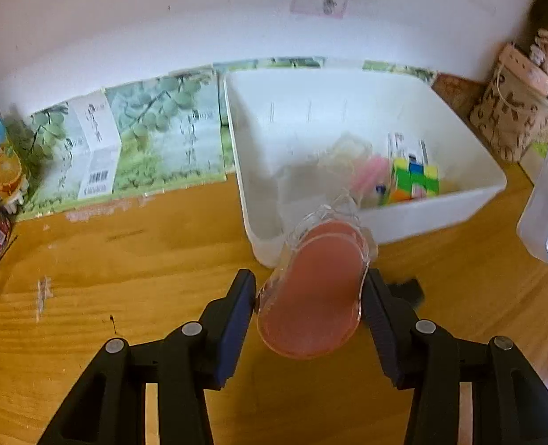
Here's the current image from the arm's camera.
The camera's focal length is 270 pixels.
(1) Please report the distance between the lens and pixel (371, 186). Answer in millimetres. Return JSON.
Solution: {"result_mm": 313}
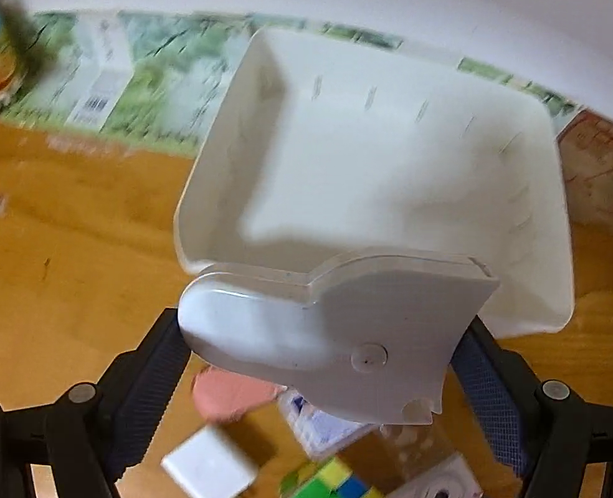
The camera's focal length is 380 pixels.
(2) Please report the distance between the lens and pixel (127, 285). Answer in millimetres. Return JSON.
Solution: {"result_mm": 320}
